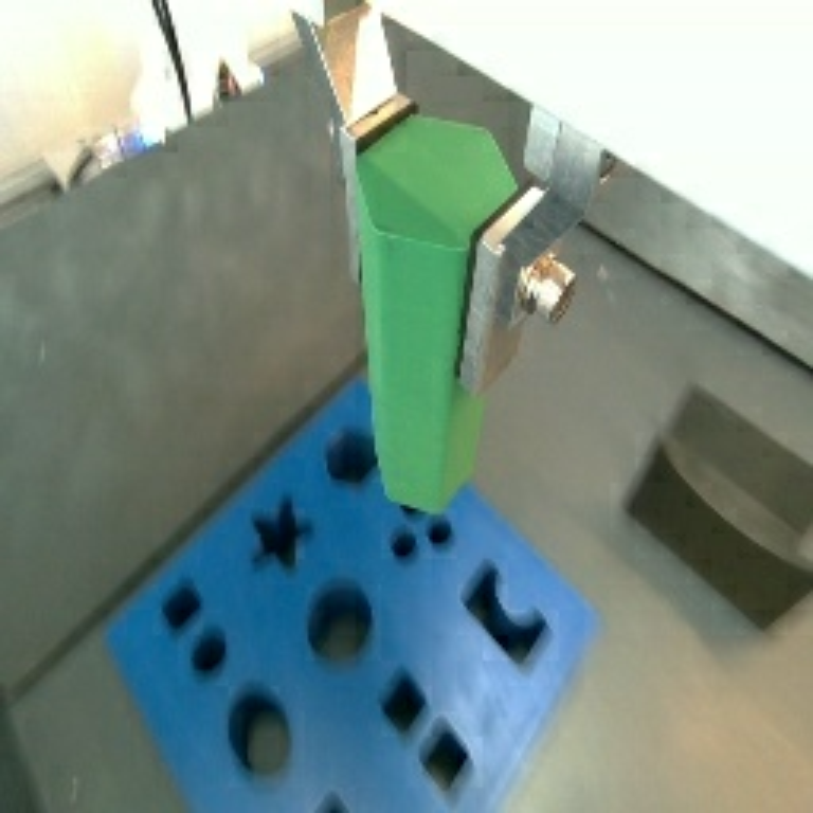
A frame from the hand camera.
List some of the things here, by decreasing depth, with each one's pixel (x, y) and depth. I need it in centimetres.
gray block: [722, 493], 38.1 cm
blue shape sorting board: [322, 643], 35.2 cm

